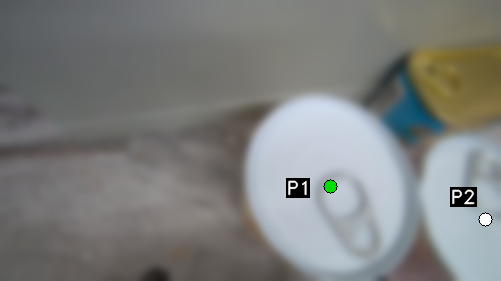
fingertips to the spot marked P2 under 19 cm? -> yes
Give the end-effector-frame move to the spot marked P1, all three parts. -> right by 3.1 cm; up by 4.2 cm; forward by 0.9 cm
